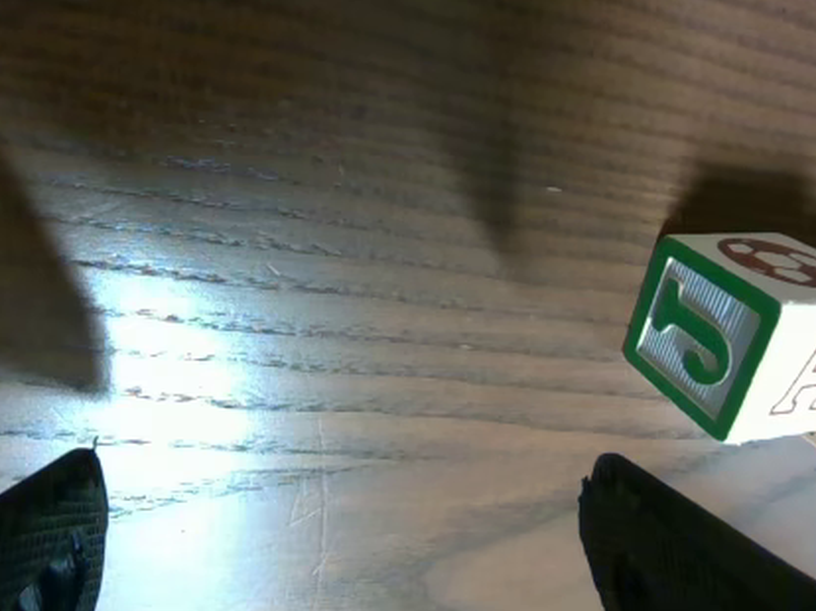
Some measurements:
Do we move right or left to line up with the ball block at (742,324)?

right

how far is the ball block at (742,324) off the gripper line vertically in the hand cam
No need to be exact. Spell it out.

up two centimetres

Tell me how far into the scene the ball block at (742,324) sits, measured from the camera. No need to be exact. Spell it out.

ten centimetres

